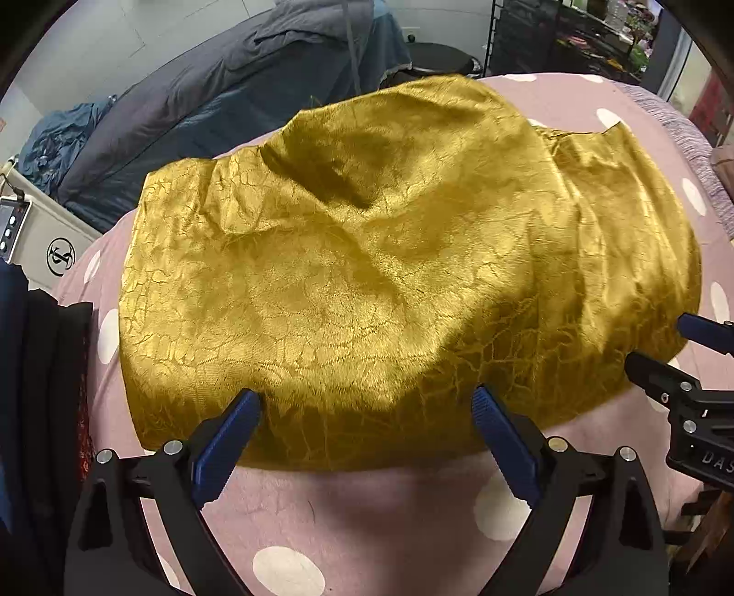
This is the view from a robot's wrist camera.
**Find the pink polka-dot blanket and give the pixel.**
(x=367, y=514)

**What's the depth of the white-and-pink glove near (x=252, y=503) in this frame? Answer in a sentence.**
This photo doesn't show any white-and-pink glove.

